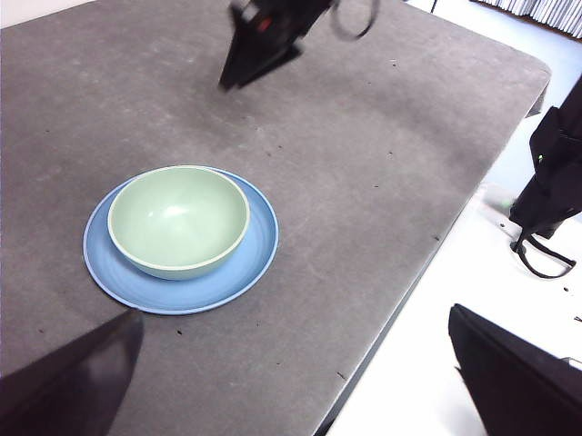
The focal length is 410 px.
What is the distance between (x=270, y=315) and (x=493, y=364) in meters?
0.34

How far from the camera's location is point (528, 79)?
0.82 meters

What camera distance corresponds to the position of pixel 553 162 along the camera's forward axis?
1.516 ft

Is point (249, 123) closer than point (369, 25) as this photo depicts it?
Yes

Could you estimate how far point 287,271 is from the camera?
0.46 meters

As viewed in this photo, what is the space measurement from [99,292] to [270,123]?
1.129 feet

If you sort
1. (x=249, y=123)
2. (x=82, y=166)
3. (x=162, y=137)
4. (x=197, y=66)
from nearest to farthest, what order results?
1. (x=82, y=166)
2. (x=162, y=137)
3. (x=249, y=123)
4. (x=197, y=66)

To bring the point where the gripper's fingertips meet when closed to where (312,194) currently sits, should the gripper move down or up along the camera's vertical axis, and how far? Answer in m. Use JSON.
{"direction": "up", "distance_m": 0.061}

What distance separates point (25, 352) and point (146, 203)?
185 millimetres

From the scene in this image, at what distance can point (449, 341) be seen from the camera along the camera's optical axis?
1.412ft

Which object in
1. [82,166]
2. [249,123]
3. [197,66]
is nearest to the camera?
[82,166]

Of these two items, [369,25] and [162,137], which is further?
[369,25]

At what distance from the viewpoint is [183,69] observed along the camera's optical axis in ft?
2.28

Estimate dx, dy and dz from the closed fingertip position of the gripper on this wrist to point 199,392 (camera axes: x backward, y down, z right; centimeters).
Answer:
(-24.3, 12.5, -8.8)

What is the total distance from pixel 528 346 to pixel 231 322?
0.35 meters

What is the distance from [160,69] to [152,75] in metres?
0.02

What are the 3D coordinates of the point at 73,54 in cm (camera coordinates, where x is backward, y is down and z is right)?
(-68.3, -27.1, -37.0)

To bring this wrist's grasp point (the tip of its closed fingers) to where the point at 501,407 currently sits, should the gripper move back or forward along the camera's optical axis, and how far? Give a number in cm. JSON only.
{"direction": "back", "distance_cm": 2.8}

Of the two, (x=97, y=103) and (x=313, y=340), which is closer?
(x=313, y=340)

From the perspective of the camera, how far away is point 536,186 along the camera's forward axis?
0.51 m

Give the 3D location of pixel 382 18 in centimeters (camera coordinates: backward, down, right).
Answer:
(-92.3, -44.6, 18.8)

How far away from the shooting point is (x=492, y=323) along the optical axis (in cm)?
10.7

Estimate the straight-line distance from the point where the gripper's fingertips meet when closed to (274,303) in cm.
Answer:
31.6

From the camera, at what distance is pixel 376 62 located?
2.601 ft

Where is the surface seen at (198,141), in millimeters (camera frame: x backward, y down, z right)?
(-584, -109, -140)

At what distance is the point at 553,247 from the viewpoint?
527mm

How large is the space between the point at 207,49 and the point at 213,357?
1.874ft
